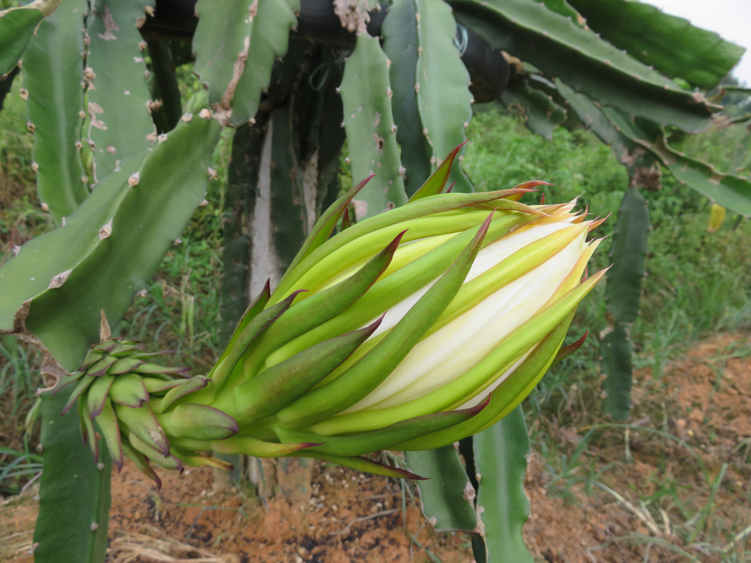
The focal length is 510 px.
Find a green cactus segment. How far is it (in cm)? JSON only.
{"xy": [625, 301], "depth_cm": 73.5}
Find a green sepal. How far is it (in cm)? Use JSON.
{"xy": [382, 223], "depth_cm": 21.1}
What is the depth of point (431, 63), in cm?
42.1
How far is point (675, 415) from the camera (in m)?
1.03
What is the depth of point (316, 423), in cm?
20.2
